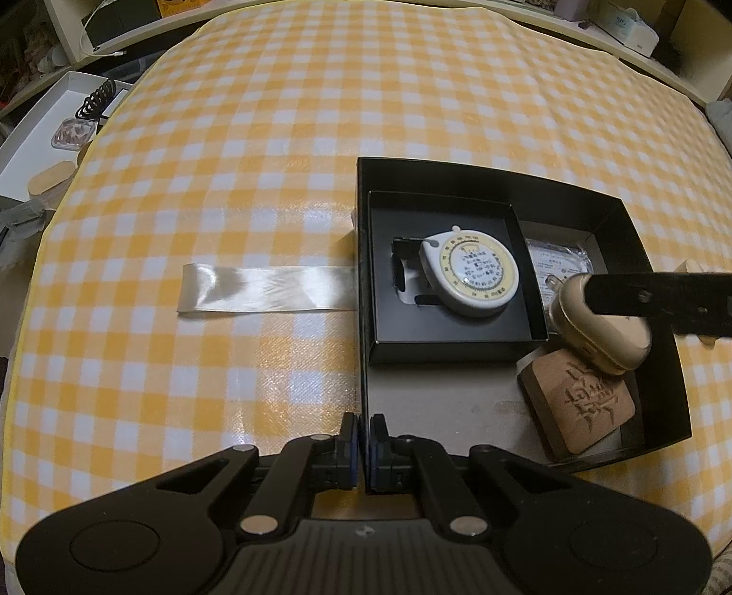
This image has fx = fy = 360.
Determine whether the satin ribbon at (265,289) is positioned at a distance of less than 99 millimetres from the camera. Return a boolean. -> false
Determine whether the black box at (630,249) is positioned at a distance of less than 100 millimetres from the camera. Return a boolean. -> false
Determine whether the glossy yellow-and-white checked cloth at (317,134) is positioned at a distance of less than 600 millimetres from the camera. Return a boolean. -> true
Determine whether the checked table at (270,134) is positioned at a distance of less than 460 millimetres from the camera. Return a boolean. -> true
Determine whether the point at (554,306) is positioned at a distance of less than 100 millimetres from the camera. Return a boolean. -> false
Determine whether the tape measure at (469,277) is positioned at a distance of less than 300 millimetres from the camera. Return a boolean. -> true
